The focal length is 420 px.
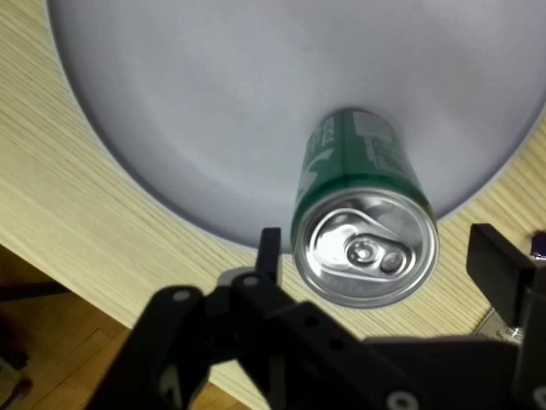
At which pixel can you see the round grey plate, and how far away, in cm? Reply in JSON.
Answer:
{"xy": [204, 102], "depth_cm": 24.5}

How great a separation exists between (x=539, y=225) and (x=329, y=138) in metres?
0.15

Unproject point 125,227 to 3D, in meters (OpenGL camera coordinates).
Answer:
(-0.104, -0.016, -0.302)

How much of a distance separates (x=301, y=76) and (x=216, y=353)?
162mm

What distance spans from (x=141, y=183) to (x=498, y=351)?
0.22 m

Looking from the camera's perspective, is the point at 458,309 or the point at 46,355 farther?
the point at 46,355

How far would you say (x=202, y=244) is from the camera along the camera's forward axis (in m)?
0.30

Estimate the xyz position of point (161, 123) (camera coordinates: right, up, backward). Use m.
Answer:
(-0.066, 0.049, -0.254)

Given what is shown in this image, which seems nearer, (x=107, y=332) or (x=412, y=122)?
(x=412, y=122)

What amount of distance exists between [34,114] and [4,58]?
0.114 feet

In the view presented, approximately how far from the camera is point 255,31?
0.22 m

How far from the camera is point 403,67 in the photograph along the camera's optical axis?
0.22 meters

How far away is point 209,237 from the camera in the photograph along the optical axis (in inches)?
11.56

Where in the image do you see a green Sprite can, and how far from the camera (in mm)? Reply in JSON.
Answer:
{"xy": [358, 154], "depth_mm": 166}

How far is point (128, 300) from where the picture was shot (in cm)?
33.4

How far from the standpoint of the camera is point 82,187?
0.960ft

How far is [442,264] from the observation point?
26.9cm

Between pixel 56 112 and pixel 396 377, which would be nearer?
pixel 396 377

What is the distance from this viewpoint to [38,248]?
0.33 meters
